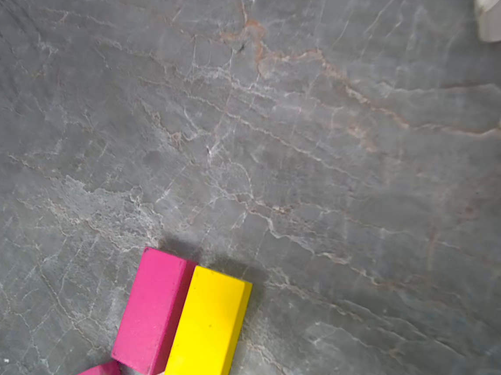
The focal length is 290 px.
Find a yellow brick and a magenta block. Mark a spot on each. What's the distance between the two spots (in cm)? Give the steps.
Yellow brick: pixel (199, 365), depth ≈ 14.8 cm
Magenta block: pixel (164, 274), depth ≈ 16.4 cm
Gap in the image plane ≈ 4.6 cm
Depth gap = 16.4 - 14.8 = 1.6 cm
Distance = √(gap in the image plane² + depth gap²) = √(4.6² + 1.6²) = 4.9 cm
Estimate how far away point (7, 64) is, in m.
0.26
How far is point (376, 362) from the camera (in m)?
0.14
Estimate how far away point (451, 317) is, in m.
0.13
